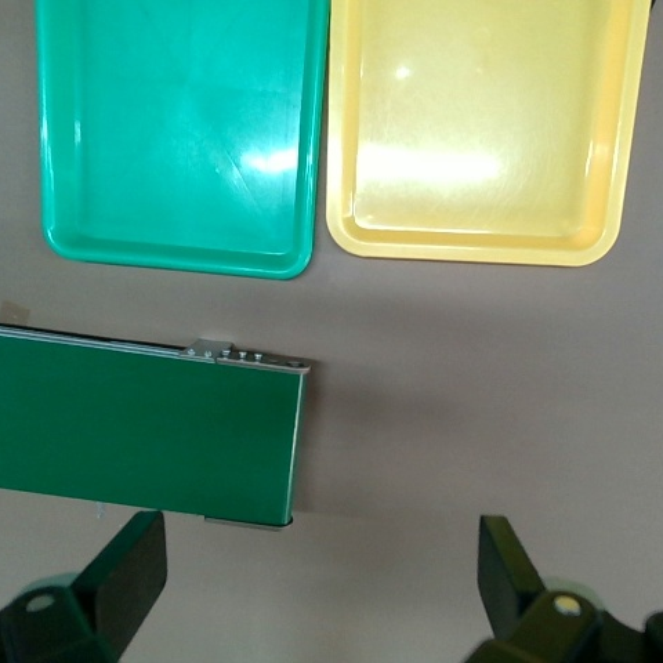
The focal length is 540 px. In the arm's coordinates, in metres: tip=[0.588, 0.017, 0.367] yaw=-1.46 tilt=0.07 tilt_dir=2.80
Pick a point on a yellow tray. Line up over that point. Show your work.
Yellow tray: at (484, 113)
Spot straight below the gripper: (359, 327)
Error right in the image ~ 0.116 m
Error up in the image ~ 0.196 m
Image right, in the arm's axes = (cos(yaw), sin(yaw)) = (cos(-1.46), sin(-1.46)) = (0.111, -0.994)
Image up, in the arm's axes = (-sin(yaw), cos(yaw)) = (0.994, 0.111)
Move = error right * image right + error up * image up = 0.116 * (0.111, -0.994) + 0.196 * (0.994, 0.111) = (0.208, -0.094) m
Goal = tip + move = (0.588, 0.017) + (0.208, -0.094) = (0.796, -0.077) m
Distance to move = sqrt(0.208**2 + (-0.094)**2) = 0.228 m
Lined up to begin with (within 0.02 m)? 0.228 >= 0.02, so no
